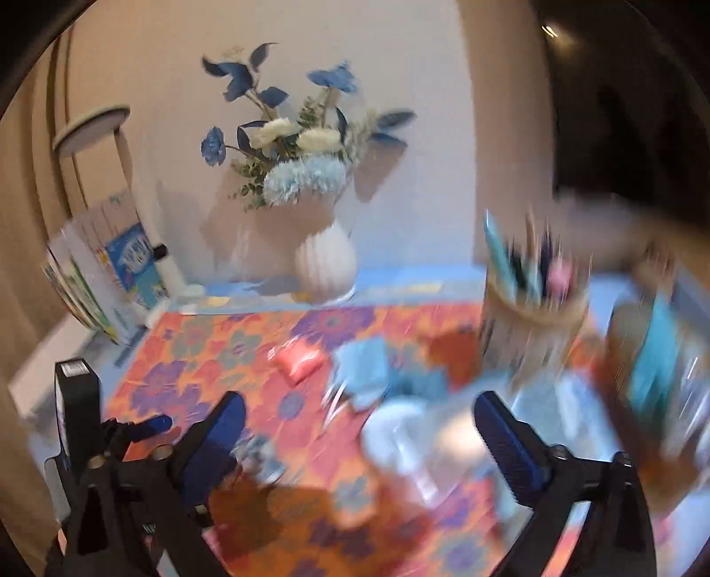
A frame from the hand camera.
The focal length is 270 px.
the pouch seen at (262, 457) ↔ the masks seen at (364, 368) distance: 13.0 cm.
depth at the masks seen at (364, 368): 25.9 cm.
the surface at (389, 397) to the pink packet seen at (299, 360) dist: 10.6 cm.
